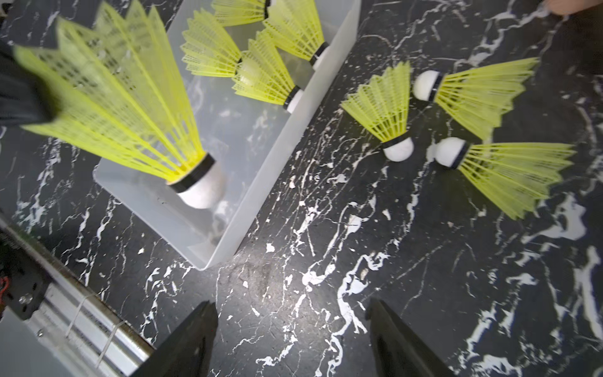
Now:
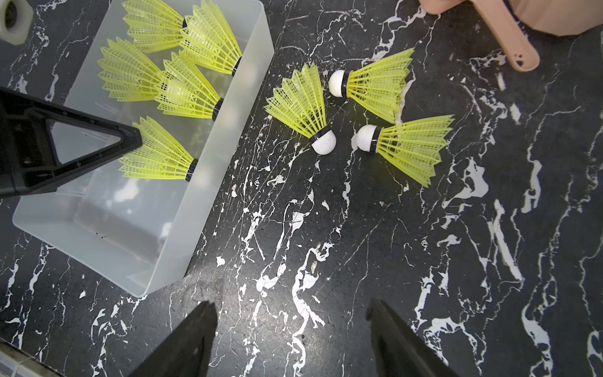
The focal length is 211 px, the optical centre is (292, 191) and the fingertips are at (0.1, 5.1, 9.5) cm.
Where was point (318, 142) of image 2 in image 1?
[394, 148]
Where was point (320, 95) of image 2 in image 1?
[407, 98]
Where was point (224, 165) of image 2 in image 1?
[286, 154]
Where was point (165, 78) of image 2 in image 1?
[242, 56]
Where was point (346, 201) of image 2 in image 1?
[410, 215]
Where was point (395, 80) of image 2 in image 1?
[503, 94]
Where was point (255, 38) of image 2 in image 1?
[345, 26]
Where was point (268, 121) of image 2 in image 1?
[338, 115]
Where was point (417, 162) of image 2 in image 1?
[512, 191]
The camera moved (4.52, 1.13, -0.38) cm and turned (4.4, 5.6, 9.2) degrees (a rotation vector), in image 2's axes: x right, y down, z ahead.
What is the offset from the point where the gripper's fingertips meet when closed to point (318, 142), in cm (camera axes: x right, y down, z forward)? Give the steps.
In image 1: (394, 148)
Lens distortion: small
Without the rotation = (394, 148) rotated by (-4.4, -5.6, -9.2) degrees = (362, 153)
Parallax in x = 362 - 318 = 44 px
Pixels from centre = 362 - 292 = 70 px
Depth = (focal length · move right - pixels from centre · move ahead) / parallax = (211 · 4.52 - 70 · (-0.38)) / 44 = (953.72 - (-26.6)) / 44 = 980.32 / 44 = 22.3 cm
Right of the camera ≈ 2.8 cm
Down from the camera ≈ -4.8 cm
Offset = (right, down, depth) - fingertips = (2.8, -4.8, 22.3) - (0.1, 5.1, 9.5) = (2.7, -9.9, 12.8) cm
Would the fingertips close on that exact spot? no
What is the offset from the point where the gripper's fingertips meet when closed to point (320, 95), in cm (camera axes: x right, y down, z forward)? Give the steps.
In image 1: (407, 98)
Lens distortion: small
Without the rotation = (407, 98) rotated by (-4.4, -5.6, -9.2) degrees = (365, 106)
Parallax in x = 365 - 320 = 45 px
Pixels from centre = 365 - 292 = 73 px
Depth = (focal length · move right - pixels from centre · move ahead) / parallax = (211 · 4.52 - 73 · (-0.38)) / 45 = (953.72 - (-27.74)) / 45 = 981.46 / 45 = 21.8 cm
Right of the camera ≈ 2.9 cm
Down from the camera ≈ -9.2 cm
Offset = (right, down, depth) - fingertips = (2.9, -9.2, 21.8) - (0.1, 5.1, 9.5) = (2.8, -14.3, 12.3) cm
Would the fingertips close on that exact spot? no
